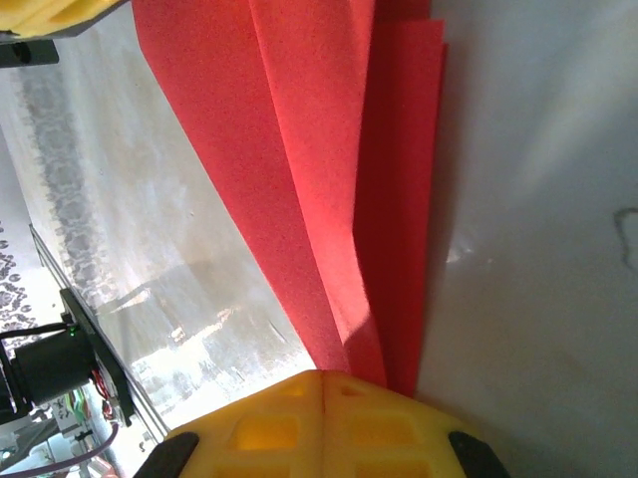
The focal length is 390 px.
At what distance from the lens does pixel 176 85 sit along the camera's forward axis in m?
0.111

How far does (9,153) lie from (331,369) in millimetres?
676

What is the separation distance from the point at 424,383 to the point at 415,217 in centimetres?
3.4

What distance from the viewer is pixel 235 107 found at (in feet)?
0.307

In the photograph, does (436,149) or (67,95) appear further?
(67,95)

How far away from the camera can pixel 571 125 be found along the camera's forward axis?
0.047 m

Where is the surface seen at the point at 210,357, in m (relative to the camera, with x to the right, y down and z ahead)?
(-0.046, 0.048, 0.164)

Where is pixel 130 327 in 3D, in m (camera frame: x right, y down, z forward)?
(-0.131, 0.058, 0.269)

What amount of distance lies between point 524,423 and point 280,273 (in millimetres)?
61

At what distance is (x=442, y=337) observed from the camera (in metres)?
0.070

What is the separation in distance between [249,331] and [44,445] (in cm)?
136.1

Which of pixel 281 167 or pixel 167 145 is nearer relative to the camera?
pixel 281 167

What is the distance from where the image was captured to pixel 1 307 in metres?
0.627

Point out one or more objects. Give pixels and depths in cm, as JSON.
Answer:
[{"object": "paper", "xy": [319, 149], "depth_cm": 7.4}, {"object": "table", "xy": [538, 249], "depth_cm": 5.3}]

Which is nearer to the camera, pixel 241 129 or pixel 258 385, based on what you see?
pixel 241 129

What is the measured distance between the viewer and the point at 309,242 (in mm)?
87

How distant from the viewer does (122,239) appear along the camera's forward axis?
0.217 metres

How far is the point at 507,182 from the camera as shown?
5.4cm
